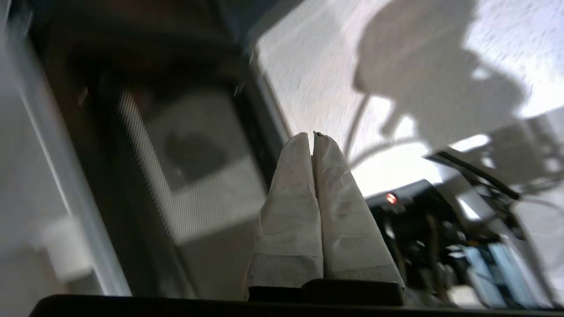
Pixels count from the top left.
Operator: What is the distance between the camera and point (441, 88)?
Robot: Approximately 0.302 m.
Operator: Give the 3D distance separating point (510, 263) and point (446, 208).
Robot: Approximately 0.219 m.
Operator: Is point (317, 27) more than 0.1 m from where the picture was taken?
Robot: Yes.
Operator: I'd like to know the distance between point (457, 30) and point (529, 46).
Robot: Approximately 0.062 m.
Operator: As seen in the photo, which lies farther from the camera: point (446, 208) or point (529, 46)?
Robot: Point (446, 208).
